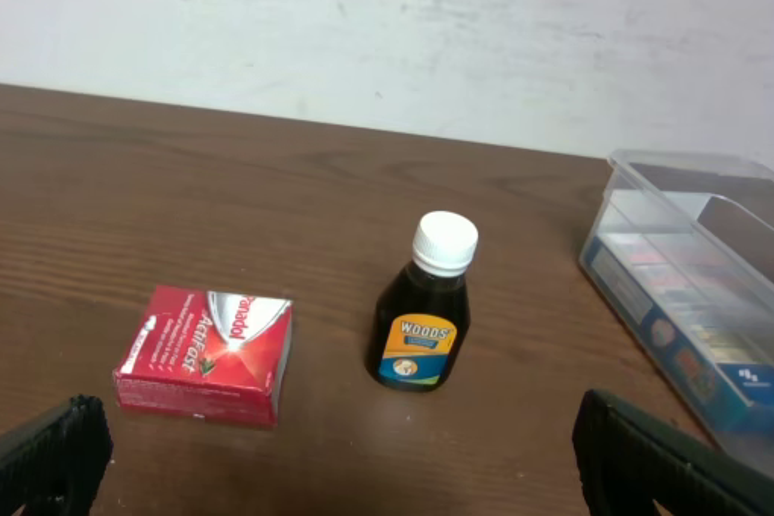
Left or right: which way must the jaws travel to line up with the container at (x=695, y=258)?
It's right for the container at (x=695, y=258).

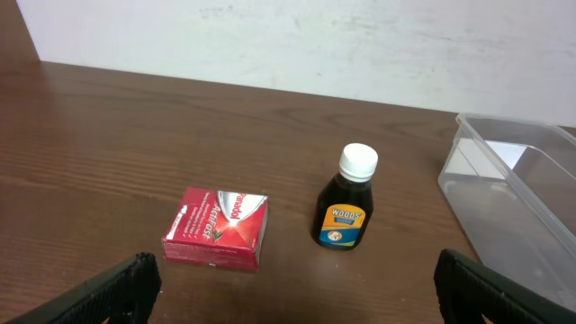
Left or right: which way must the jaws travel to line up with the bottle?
It's right for the bottle.

